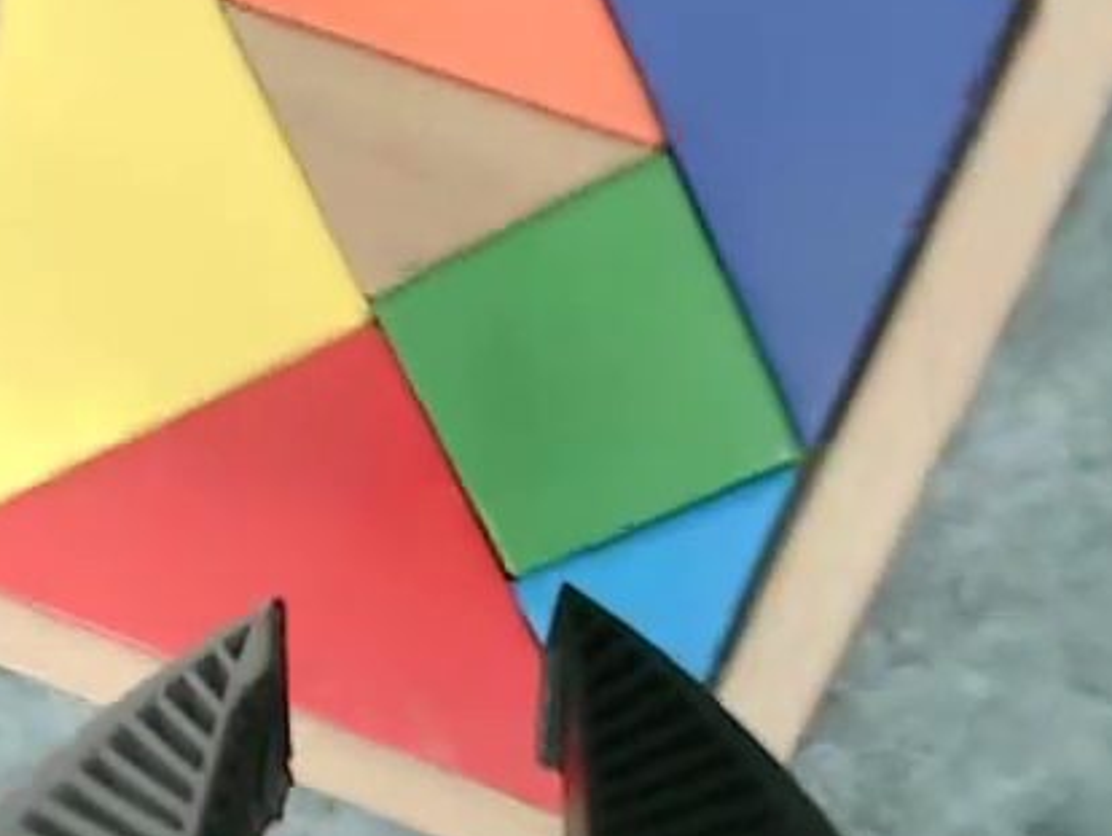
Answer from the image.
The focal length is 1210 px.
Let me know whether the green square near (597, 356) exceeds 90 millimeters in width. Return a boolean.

false

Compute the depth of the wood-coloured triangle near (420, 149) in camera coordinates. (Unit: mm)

137 millimeters

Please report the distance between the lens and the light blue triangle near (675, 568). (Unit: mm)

146 millimeters

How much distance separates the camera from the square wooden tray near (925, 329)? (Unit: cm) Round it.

13 centimeters

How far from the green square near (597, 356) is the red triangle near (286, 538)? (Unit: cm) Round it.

5 centimeters

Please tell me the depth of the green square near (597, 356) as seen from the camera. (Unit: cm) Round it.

14 centimeters

